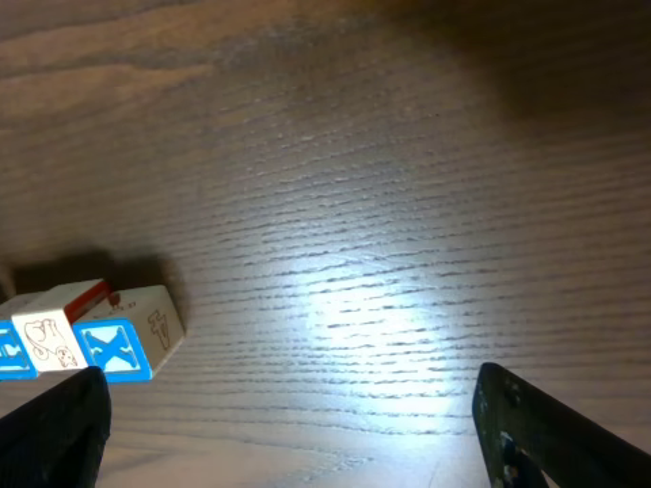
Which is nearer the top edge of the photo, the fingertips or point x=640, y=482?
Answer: the fingertips
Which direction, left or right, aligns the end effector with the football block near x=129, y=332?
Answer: left
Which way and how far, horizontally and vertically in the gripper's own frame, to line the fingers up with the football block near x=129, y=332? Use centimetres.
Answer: 6.1 left, 3.3 down
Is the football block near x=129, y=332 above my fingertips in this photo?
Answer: yes
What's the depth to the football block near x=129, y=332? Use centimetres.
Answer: 17.3
